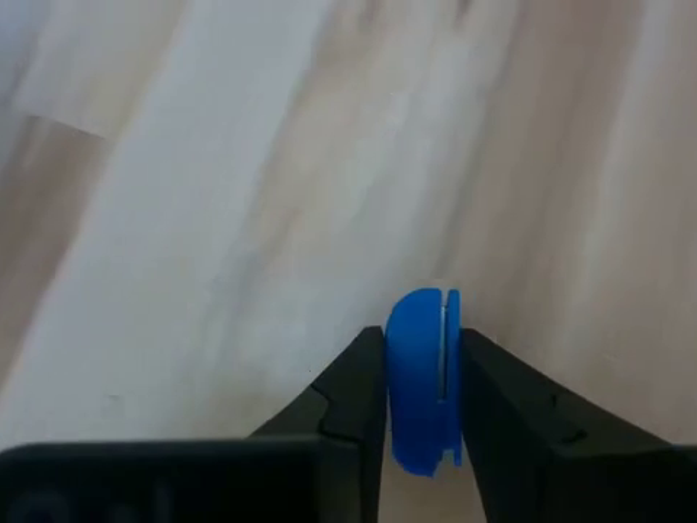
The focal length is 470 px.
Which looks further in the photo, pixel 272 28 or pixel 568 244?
pixel 272 28

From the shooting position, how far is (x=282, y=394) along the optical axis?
0.391 feet

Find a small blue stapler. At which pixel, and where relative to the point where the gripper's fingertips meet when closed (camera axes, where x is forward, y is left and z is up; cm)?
(421, 381), offset (-1.2, 0.3, -0.4)

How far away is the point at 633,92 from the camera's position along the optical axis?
0.405 ft

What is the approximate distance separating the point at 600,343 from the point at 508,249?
3.2 cm

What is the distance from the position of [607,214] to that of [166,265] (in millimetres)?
118

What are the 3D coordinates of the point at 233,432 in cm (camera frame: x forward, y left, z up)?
(11.9, 2.9, -4.3)

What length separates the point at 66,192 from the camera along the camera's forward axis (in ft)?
0.452

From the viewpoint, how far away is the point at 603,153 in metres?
0.121

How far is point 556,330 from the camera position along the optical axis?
11.4 centimetres

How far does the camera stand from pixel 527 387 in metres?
0.073

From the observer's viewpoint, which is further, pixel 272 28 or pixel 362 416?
pixel 272 28

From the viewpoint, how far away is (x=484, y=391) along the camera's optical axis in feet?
0.264

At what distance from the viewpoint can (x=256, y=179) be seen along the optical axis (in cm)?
13.2

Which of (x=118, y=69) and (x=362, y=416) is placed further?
(x=118, y=69)

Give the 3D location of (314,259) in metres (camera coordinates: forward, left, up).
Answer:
(0.125, 0.009, 0.001)

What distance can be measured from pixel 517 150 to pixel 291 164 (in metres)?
0.062

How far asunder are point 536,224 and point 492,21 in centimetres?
6.1
